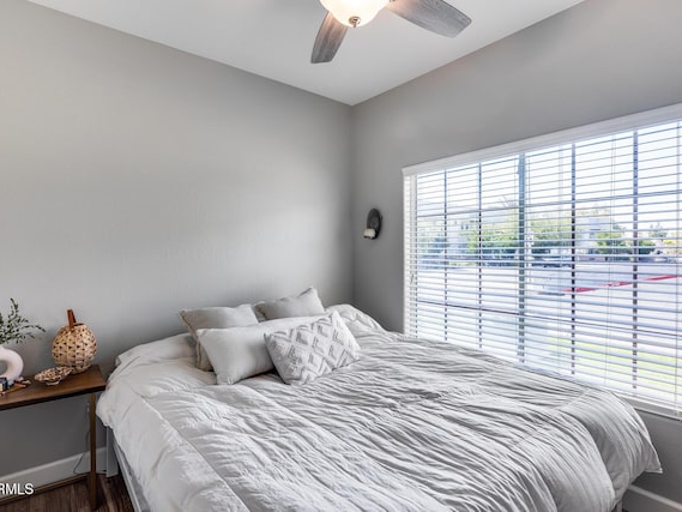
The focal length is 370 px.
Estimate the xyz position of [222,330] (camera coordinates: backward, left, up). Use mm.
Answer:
(-2058, 671, -419)

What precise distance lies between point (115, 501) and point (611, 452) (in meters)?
2.43

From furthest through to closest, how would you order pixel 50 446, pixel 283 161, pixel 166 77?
1. pixel 283 161
2. pixel 166 77
3. pixel 50 446

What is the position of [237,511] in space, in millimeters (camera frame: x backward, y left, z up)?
(-951, 269, -665)

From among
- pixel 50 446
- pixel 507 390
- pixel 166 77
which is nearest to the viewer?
pixel 507 390

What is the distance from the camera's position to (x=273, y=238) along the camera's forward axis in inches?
120

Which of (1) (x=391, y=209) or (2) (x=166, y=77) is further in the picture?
(1) (x=391, y=209)

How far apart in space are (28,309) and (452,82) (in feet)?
10.3

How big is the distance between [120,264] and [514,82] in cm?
281

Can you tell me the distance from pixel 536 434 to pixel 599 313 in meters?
1.10

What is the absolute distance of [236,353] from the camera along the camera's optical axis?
6.46 feet

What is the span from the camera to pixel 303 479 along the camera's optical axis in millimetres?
1103

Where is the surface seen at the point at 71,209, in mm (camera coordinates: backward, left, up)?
(-2140, 1600, 277)

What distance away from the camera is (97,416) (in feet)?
7.02

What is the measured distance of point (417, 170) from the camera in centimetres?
305

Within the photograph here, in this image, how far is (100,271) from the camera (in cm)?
223

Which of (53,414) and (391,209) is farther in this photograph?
(391,209)

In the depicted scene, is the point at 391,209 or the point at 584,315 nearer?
the point at 584,315

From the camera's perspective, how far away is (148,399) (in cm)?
169

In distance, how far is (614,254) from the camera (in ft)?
6.74

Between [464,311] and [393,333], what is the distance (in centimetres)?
57

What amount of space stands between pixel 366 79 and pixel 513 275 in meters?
1.91

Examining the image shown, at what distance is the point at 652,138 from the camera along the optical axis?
1.93m
